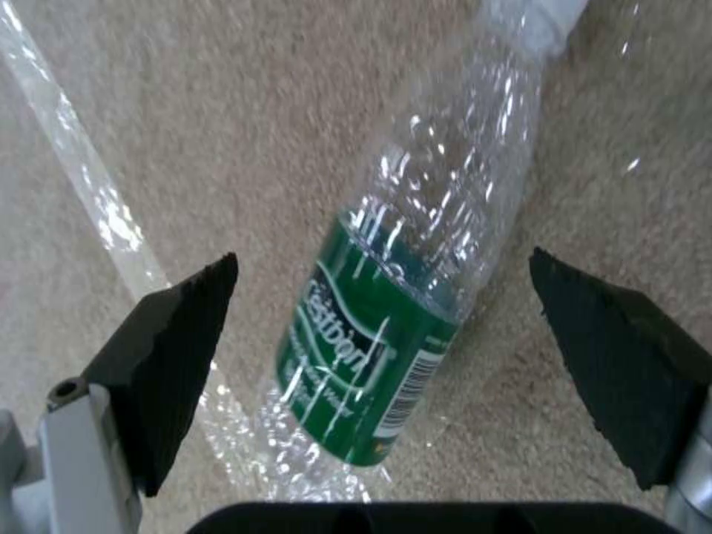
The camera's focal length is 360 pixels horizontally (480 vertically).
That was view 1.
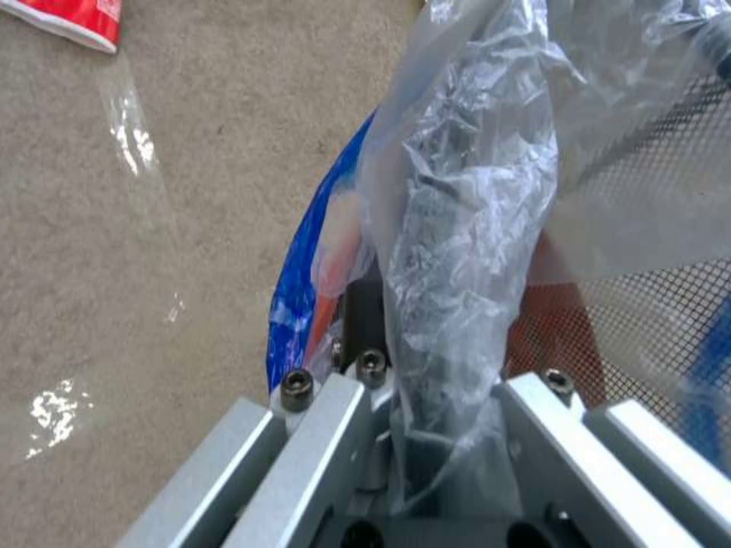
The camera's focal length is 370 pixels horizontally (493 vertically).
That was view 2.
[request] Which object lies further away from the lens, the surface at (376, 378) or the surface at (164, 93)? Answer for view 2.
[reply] the surface at (164, 93)
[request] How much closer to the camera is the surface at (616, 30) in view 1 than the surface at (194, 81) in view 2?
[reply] 397 millimetres
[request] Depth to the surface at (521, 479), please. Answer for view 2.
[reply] 85 millimetres
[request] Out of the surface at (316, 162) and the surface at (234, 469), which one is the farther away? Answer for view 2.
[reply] the surface at (316, 162)
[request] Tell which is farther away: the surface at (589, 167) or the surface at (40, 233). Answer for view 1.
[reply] the surface at (40, 233)
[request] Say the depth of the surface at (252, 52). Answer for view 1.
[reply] 207 millimetres
